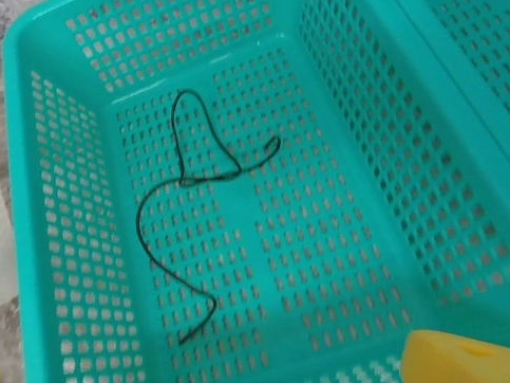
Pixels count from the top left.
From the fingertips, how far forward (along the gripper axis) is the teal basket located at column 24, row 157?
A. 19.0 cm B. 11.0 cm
A
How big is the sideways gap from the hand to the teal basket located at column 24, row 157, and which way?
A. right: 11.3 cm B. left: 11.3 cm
B
